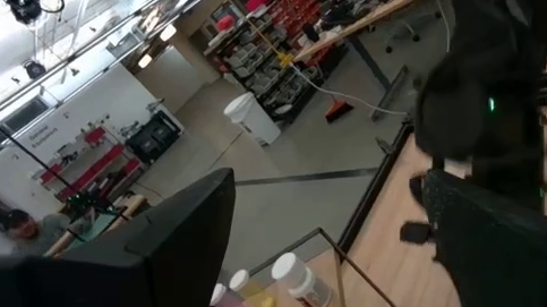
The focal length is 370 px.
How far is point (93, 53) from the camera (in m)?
4.730
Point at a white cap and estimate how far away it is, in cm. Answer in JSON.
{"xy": [290, 267], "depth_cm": 38.9}
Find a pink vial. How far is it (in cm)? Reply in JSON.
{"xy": [227, 300], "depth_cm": 45.8}
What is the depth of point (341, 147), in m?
2.958
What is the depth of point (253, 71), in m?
4.142
